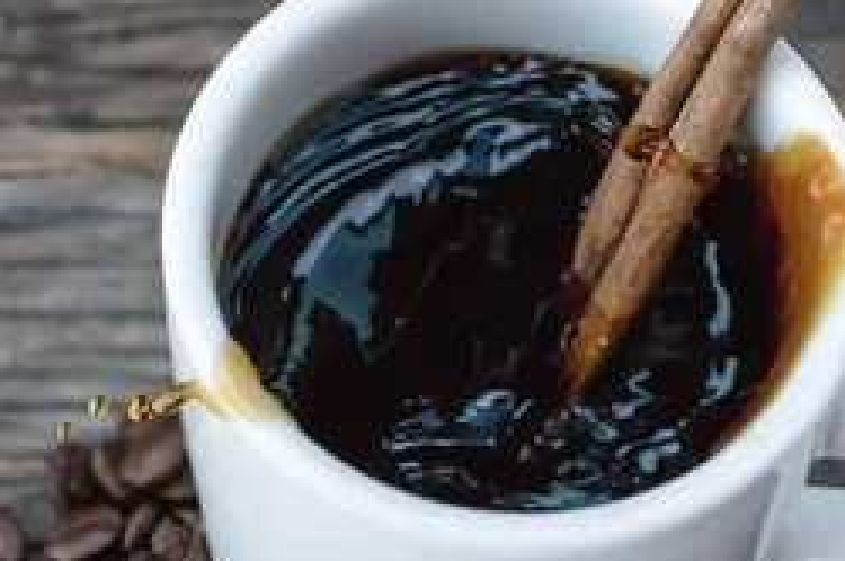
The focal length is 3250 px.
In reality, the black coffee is 6 cm wide.
